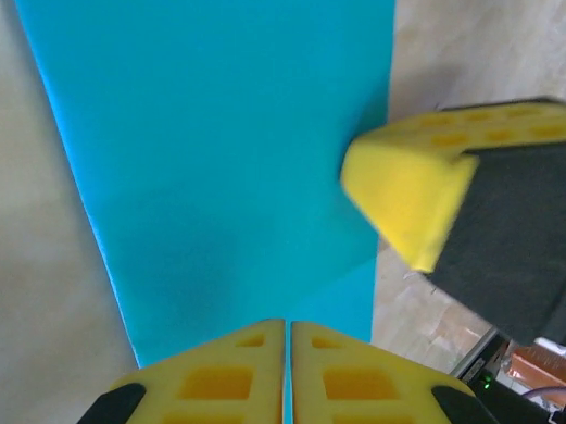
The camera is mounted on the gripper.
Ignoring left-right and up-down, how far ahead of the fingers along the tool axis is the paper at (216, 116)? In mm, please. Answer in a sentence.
The gripper's remaining advance to be level with the paper at (216, 116) is 19 mm.
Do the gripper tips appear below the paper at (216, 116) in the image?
Yes.
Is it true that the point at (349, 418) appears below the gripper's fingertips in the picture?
Yes.
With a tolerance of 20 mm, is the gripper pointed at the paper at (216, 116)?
no
